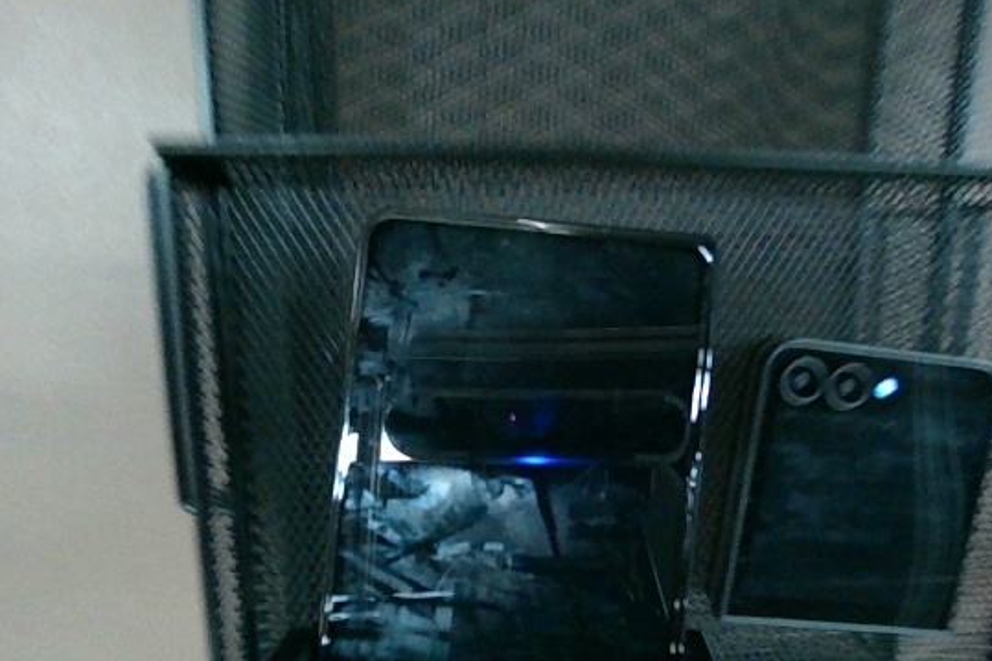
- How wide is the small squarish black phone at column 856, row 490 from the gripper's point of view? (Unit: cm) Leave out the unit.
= 7.1
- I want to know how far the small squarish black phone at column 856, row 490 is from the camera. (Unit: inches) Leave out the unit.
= 7.8
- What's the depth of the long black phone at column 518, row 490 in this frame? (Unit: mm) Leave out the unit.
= 140
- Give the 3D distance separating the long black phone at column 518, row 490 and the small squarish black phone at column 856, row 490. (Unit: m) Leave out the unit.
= 0.108
